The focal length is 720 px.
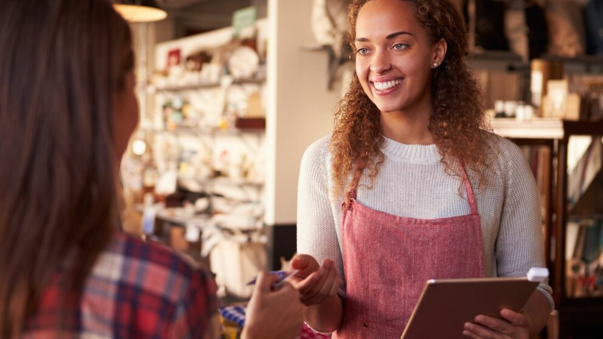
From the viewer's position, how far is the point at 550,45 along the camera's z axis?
5590mm

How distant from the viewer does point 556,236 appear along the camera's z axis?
161 inches

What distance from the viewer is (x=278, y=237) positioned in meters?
5.45

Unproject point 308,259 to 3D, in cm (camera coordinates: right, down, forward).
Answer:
(2, 22, 173)

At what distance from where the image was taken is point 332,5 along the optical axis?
16.0ft

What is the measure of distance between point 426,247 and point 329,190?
0.31 metres

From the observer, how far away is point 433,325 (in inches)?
61.8

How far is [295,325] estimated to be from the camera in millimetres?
1335

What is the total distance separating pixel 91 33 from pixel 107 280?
328 millimetres

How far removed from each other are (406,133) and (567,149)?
7.90 feet

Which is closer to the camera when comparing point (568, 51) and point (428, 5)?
point (428, 5)

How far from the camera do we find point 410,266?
1.83 metres

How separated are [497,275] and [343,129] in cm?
59

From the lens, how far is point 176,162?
7.99m

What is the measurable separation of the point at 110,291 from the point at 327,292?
774mm

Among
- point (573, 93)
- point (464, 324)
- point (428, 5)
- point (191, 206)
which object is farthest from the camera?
point (191, 206)

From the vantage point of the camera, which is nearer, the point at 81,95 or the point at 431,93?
the point at 81,95

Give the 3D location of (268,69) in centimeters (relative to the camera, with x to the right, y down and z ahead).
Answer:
(-25, -76, 550)

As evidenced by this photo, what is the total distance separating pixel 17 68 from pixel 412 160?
1.20 metres

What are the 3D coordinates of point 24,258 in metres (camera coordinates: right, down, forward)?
(-0.36, 0.11, 0.92)

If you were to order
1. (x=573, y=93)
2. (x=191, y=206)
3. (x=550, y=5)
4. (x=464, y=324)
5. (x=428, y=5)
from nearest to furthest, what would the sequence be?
(x=464, y=324) < (x=428, y=5) < (x=573, y=93) < (x=550, y=5) < (x=191, y=206)

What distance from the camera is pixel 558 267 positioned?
13.4 ft

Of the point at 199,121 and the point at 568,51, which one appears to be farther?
the point at 199,121
